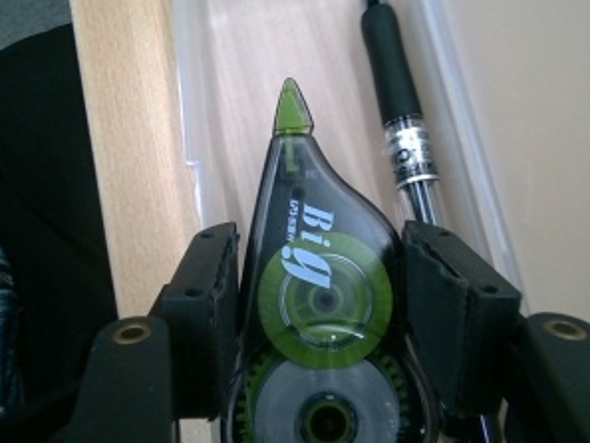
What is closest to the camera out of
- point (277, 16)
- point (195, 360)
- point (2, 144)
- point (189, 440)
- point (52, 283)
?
point (195, 360)

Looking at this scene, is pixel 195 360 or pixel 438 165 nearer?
pixel 195 360

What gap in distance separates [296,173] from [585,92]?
0.316 ft

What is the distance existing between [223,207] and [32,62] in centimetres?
21.2

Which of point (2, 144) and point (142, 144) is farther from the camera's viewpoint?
point (2, 144)

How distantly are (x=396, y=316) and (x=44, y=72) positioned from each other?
0.874 ft

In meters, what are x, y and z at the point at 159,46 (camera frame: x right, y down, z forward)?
(-0.048, -0.062, 0.152)

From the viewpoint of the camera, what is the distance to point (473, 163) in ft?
0.42

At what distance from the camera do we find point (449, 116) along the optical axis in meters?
0.13

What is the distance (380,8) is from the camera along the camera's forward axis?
0.439 ft

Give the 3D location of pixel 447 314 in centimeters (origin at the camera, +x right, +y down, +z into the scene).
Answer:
(2.6, 1.6, 7.3)

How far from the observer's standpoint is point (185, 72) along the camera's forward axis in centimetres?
14.8

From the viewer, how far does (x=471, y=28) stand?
13.9cm

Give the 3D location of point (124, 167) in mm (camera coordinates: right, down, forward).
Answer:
(-57, -18, 142)

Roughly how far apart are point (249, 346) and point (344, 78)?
0.303 ft

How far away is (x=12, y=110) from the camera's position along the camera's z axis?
0.813 feet

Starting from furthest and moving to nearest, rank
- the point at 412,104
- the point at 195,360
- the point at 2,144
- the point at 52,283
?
the point at 2,144, the point at 52,283, the point at 412,104, the point at 195,360

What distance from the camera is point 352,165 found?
13.2 centimetres

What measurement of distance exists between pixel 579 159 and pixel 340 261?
0.08m

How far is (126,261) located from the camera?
13.4cm

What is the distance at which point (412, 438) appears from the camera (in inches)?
3.21

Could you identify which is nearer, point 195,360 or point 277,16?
point 195,360

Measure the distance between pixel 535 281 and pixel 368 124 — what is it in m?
0.07
